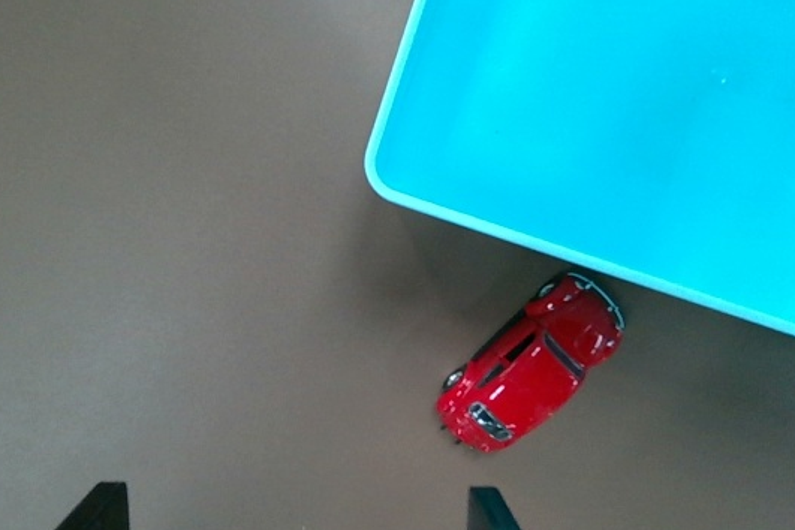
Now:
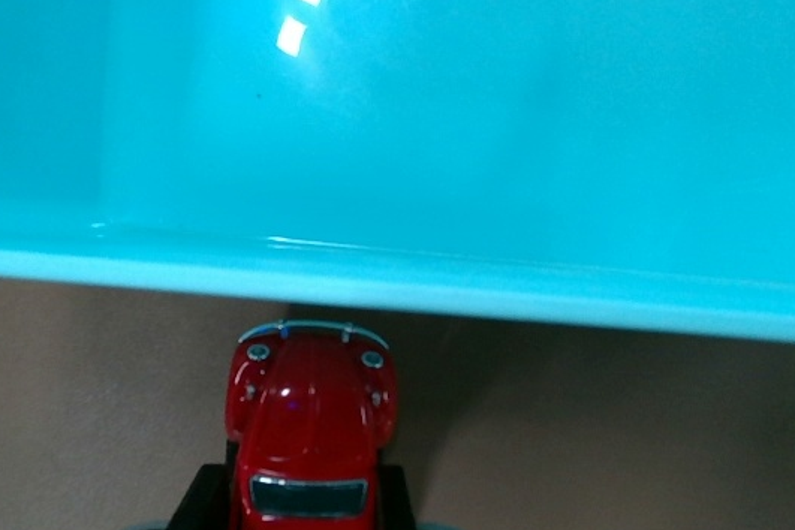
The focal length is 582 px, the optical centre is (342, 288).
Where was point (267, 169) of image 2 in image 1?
[490, 178]
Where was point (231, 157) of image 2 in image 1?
[471, 165]
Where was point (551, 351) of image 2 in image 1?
[625, 323]
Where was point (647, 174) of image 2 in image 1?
[710, 233]
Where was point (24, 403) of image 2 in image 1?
[307, 282]
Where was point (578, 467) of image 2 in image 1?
[622, 395]
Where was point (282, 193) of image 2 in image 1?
[495, 194]
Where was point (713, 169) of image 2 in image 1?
[748, 240]
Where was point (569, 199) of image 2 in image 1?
[660, 238]
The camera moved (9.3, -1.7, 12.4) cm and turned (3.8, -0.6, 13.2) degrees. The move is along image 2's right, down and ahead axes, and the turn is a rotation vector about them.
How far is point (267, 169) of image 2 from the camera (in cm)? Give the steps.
Same point in image 1: (490, 178)
Lens distortion: small
Without the rotation = (490, 178) rotated by (-3.8, 0.6, -13.2) degrees = (470, 186)
Shift in x = 470 - 267 = 203 px
Pixels from centre = 470 - 342 = 128 px
Depth = (focal length * move right - pixels from centre * move ahead) / shift = (582 * 9.3 - 128 * 12.4) / 203 = (5412.6 - 1587.2) / 203 = 3825.4 / 203 = 18.8 cm
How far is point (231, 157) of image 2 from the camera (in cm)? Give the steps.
Same point in image 1: (471, 165)
Lens distortion: small
Without the rotation = (471, 165) rotated by (-3.8, 0.6, -13.2) degrees = (449, 178)
Shift in x = 449 - 231 = 218 px
Pixels from centre = 449 - 342 = 107 px
Depth = (focal length * move right - pixels from centre * move ahead) / shift = (582 * 9.3 - 107 * 12.4) / 218 = (5412.6 - 1326.8) / 218 = 4085.8 / 218 = 18.7 cm
